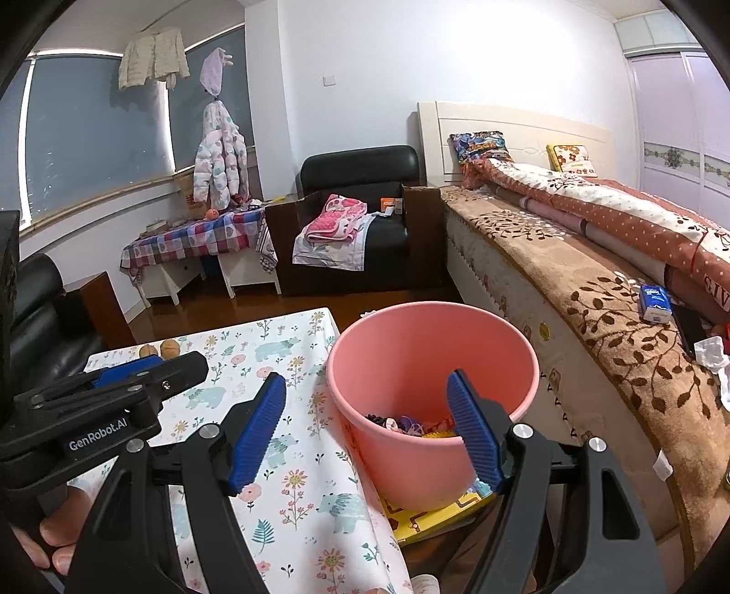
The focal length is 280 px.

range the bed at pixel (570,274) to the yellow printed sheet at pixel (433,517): 19.5 in.
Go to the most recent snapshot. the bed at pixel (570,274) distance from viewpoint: 17.6 in.
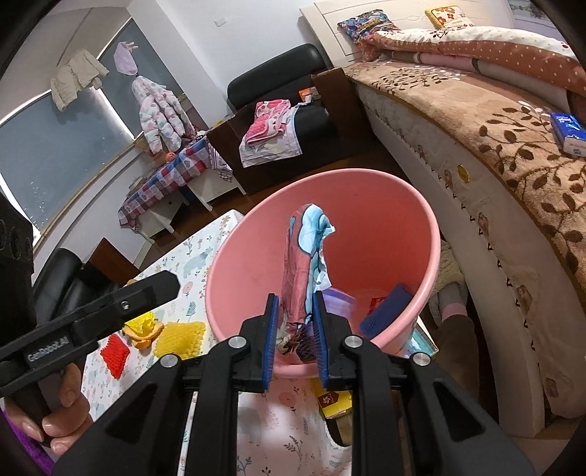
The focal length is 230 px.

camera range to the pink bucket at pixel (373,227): 10.5 in.
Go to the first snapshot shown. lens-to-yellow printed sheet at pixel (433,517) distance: 12.1 in.
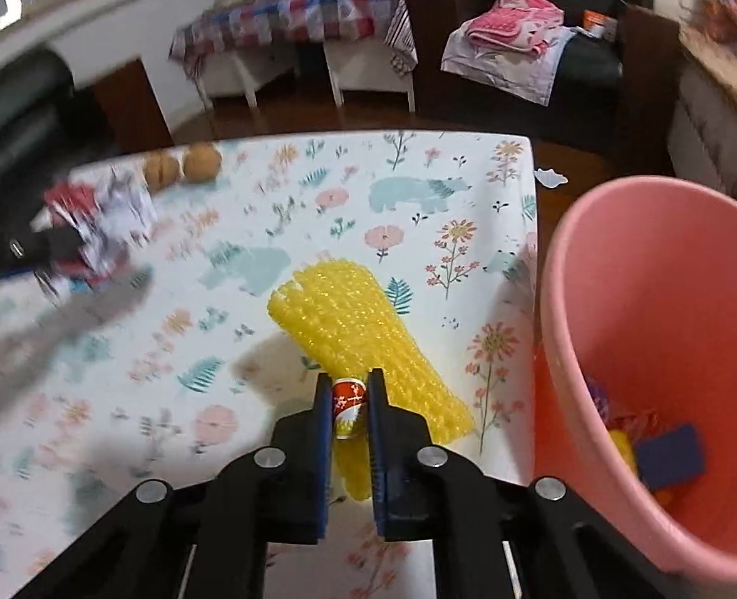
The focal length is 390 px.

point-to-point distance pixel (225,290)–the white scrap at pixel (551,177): 42.8 in.
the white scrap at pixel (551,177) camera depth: 40.3 in.
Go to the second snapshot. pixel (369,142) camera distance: 46.9 in.
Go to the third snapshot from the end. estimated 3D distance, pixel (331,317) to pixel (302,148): 73.4 in.
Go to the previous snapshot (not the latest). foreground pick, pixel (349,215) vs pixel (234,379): Pixel (234,379).
